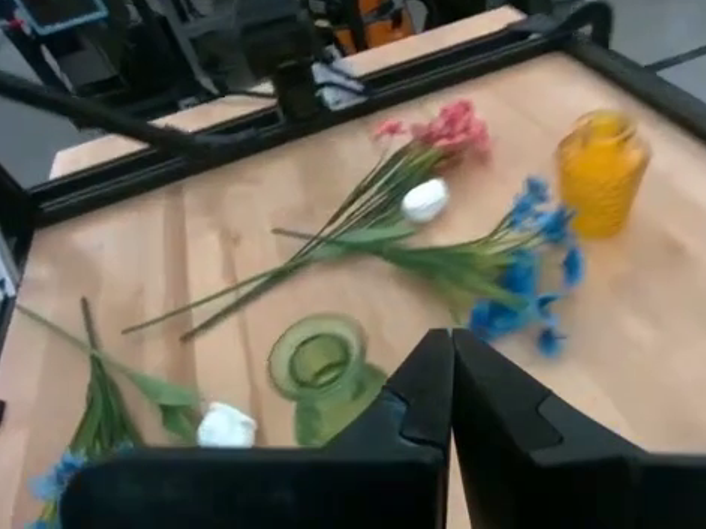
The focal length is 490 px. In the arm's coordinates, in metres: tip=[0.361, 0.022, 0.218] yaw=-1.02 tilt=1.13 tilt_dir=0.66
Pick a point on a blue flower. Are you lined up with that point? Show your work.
Blue flower: pixel (50, 484)
Going straight down, the gripper lands: below the image
Error right in the image ≈ -0.247 m
Error up in the image ≈ 0.032 m
Image right, in the arm's axes = (cos(yaw), sin(yaw)) = (cos(-1.02), sin(-1.02)) = (0.523, -0.852)
Image up, in the arm's axes = (-sin(yaw), cos(yaw)) = (0.852, 0.523)
Move = error right * image right + error up * image up = -0.247 * (0.523, -0.852) + 0.032 * (0.852, 0.523) = (-0.102, 0.227) m
Target = tip + move = (0.361, 0.022) + (-0.102, 0.227) = (0.259, 0.249) m
Distance to move = sqrt((-0.102)^2 + 0.227^2) = 0.249 m
Lined up (within 0.02 m)? 0.249 >= 0.02, so no
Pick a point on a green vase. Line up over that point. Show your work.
Green vase: pixel (323, 373)
Going straight down, the gripper lands: below the image
Error right in the image ≈ -0.075 m
Error up in the image ≈ 0.059 m
Image right, in the arm's axes = (cos(yaw), sin(yaw)) = (cos(-1.02), sin(-1.02)) = (0.523, -0.852)
Image up, in the arm's axes = (-sin(yaw), cos(yaw)) = (0.852, 0.523)
Move = error right * image right + error up * image up = -0.075 * (0.523, -0.852) + 0.059 * (0.852, 0.523) = (0.011, 0.095) m
Target = tip + move = (0.361, 0.022) + (0.011, 0.095) = (0.372, 0.117) m
Distance to move = sqrt(0.011^2 + 0.095^2) = 0.096 m
Lined up before the move (within 0.02 m)? 0.096 >= 0.02, so no
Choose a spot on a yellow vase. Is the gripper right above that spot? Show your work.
Yellow vase: pixel (603, 153)
Going straight down, the gripper lands: below the image
Error right in the image ≈ 0.113 m
Error up in the image ≈ 0.264 m
Image right, in the arm's axes = (cos(yaw), sin(yaw)) = (cos(-1.02), sin(-1.02)) = (0.523, -0.852)
Image up, in the arm's axes = (-sin(yaw), cos(yaw)) = (0.852, 0.523)
Move = error right * image right + error up * image up = 0.113 * (0.523, -0.852) + 0.264 * (0.852, 0.523) = (0.284, 0.042) m
Target = tip + move = (0.361, 0.022) + (0.284, 0.042) = (0.645, 0.064) m
Distance to move = sqrt(0.284^2 + 0.042^2) = 0.287 m
Lined up (within 0.02 m)? 0.287 >= 0.02, so no
